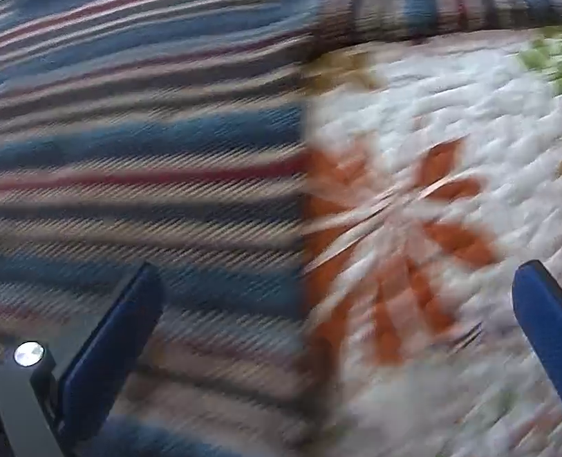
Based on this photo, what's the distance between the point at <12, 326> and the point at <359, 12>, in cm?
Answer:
Best guess: 34.5 cm.
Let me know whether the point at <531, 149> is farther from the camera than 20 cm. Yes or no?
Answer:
yes
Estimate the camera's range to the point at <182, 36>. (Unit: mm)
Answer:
312 mm or so.
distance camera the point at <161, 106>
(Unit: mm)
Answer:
The point at <161, 106> sits about 287 mm away.
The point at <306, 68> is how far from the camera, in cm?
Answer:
28.7 cm from the camera.
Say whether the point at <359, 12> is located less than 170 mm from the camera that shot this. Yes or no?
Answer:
no
